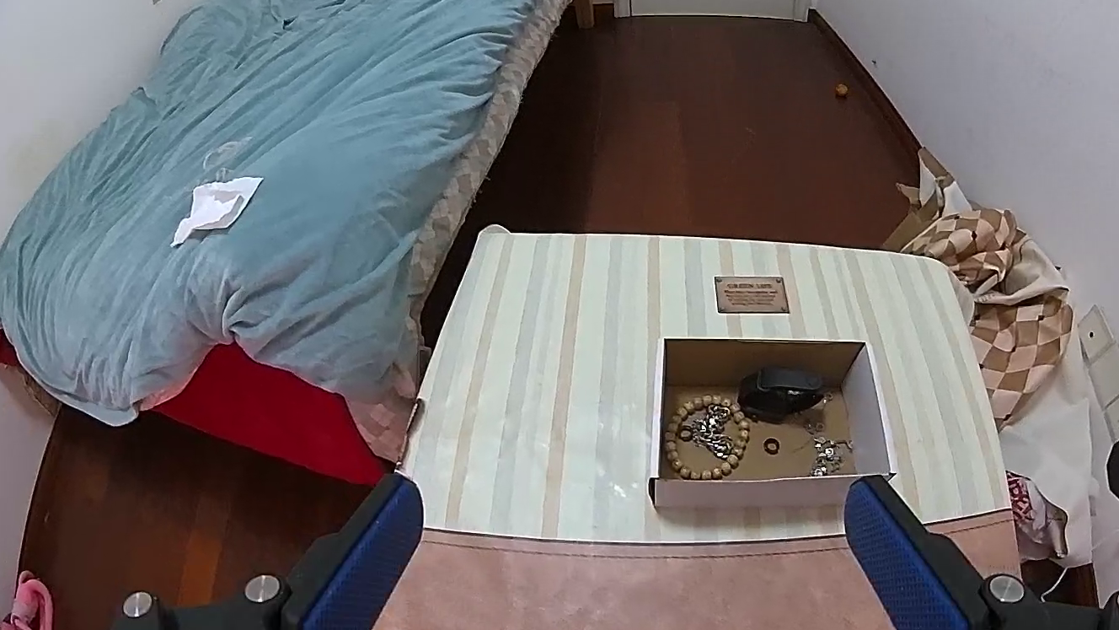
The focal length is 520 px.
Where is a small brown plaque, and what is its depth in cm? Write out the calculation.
Pixel: (736, 293)
Edge pixels: (716, 294), (786, 294)
Size in the image = 786 - 716 = 70 px
True size ≈ 7.5 cm
Distance from the camera = focal length · true size / size in the image = 520 · 7.5 / 70 = 55.7 cm
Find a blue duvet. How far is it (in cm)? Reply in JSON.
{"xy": [334, 77], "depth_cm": 66.5}
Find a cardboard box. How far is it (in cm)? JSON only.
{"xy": [694, 366], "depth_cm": 44.0}
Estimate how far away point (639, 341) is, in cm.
49.9
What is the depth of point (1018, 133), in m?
0.846
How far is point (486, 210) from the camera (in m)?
1.308
